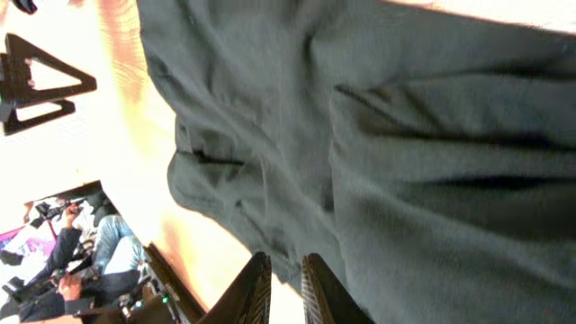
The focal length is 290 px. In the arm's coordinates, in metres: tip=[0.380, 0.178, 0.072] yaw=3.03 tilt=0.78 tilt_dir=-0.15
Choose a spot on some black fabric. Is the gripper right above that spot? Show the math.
Black fabric: pixel (374, 154)
Spot straight below the gripper: (379, 199)
Offset right in the picture ~ -0.005 m
Offset up in the picture ~ 0.021 m
Picture right, in the arm's axes = (cos(yaw), sin(yaw)) = (cos(3.03), sin(3.03)) = (-0.994, 0.111)
Picture up, in the arm's axes = (-sin(yaw), cos(yaw)) = (-0.111, -0.994)
Move = offset right * picture right + offset up * picture up = -0.005 * (-0.994, 0.111) + 0.021 * (-0.111, -0.994) = (0.003, -0.021) m
Target = tip + move = (0.380, 0.178) + (0.003, -0.021) = (0.383, 0.157) m
Length of the move = sqrt(0.003**2 + (-0.021)**2) = 0.021 m
Lined up (within 0.02 m)? 0.021 >= 0.02, so no
